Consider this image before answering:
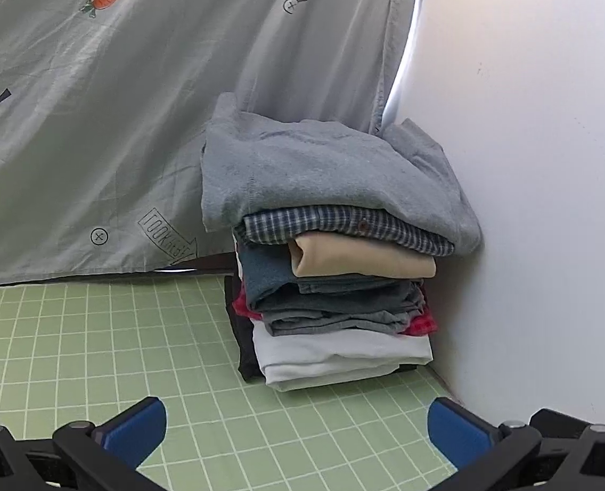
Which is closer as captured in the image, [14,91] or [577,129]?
[577,129]

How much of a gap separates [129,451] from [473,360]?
1.683 feet

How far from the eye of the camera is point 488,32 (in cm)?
46.4

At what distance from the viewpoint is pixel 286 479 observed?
0.350 metres

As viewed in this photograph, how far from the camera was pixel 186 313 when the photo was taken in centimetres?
58.1

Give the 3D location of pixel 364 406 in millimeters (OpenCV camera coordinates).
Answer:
(80, 203, 472)

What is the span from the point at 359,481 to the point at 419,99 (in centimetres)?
56.0

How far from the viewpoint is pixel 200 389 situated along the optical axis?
0.445 metres

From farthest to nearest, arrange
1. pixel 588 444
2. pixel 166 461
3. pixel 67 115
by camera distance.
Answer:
pixel 67 115, pixel 166 461, pixel 588 444

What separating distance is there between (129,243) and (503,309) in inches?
21.79

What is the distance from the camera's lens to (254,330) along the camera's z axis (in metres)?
0.483

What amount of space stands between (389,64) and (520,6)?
0.259m

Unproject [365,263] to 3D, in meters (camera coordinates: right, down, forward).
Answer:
(0.070, 0.020, 0.439)

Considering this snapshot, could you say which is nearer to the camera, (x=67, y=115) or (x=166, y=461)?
(x=166, y=461)

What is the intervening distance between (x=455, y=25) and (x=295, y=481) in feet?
2.163

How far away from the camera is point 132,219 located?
57.9 cm

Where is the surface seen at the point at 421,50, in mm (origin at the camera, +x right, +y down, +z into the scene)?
(196, -333, 589)

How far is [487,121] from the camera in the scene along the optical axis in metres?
0.485

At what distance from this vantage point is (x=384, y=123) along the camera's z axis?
2.157 feet

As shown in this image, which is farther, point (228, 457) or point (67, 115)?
point (67, 115)

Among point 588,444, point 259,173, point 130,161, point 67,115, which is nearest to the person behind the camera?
point 588,444

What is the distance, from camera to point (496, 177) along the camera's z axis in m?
0.475

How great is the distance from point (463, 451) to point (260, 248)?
370 mm
